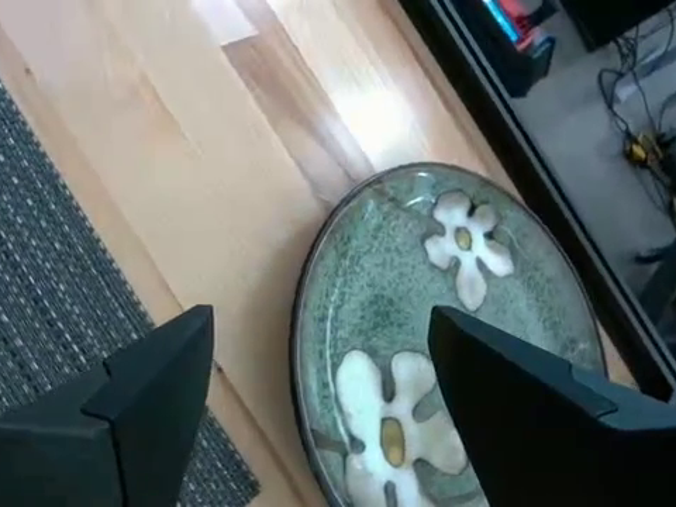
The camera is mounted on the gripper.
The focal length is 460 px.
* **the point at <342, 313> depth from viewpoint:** 220 mm
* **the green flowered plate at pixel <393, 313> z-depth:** 241 mm
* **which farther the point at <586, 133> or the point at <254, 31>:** The point at <586, 133>
